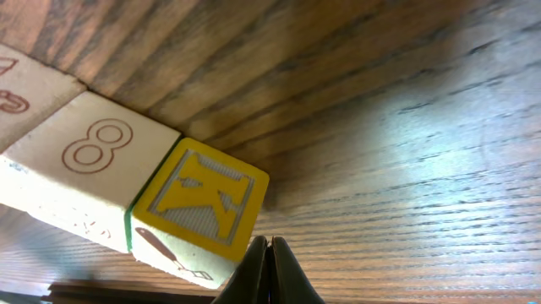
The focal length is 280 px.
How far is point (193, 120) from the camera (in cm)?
8.0
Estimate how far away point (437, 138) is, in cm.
6.4
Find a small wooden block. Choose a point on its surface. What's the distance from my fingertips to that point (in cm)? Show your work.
Where the fingertips would meet: pixel (267, 251), depth ≈ 9.5 cm
Small wooden block: pixel (198, 205), depth ≈ 7.6 cm
Forward = object depth − fingertip depth = 7.6 − 9.5 = -1.9 cm
Right of the fingertips ≈ -1.9 cm
Down from the fingertips ≈ -2.0 cm
Total distance = √(forward² + right² + down²) = √((-1.9)² + (-1.9)² + (-2.0)²) = 3.3 cm
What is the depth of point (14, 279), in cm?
40.7
